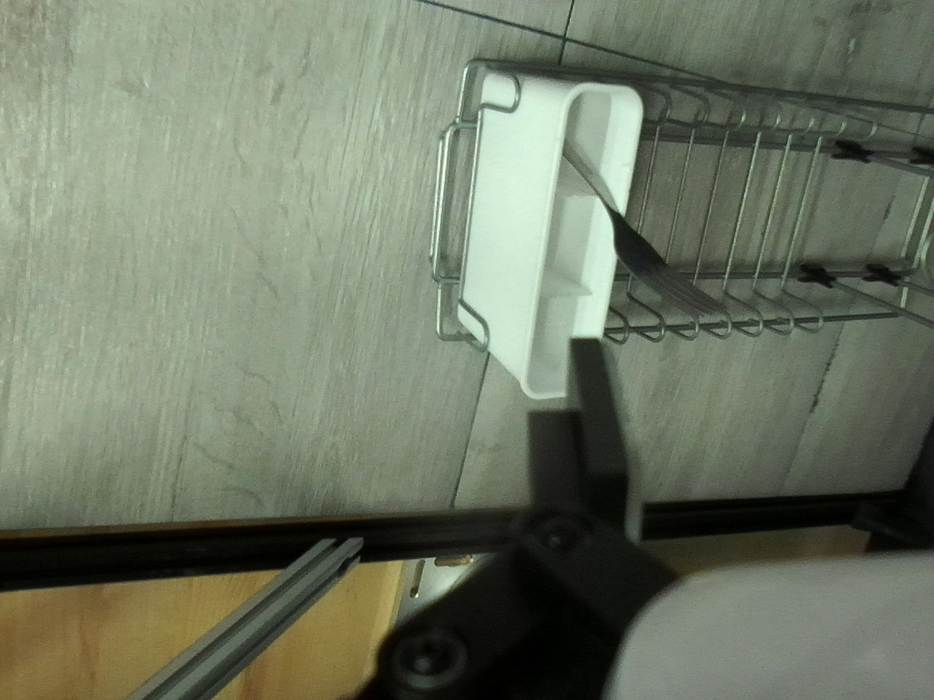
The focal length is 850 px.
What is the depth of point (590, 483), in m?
0.11
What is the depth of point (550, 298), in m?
0.43
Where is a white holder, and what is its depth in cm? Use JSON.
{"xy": [529, 237], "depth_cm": 40.9}
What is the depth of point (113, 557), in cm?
46.3
